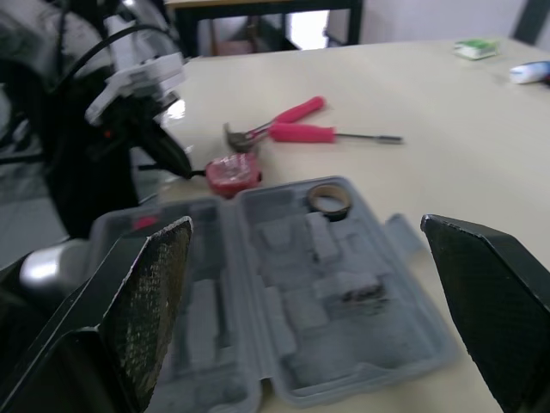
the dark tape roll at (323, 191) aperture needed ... 4.4 centimeters
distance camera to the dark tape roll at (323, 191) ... 34.6 centimeters
